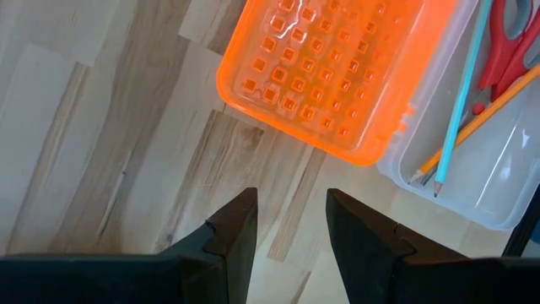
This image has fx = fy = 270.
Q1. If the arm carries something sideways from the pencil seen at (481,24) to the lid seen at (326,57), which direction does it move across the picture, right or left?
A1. left

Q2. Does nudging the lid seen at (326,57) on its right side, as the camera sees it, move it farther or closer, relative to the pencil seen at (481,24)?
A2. farther

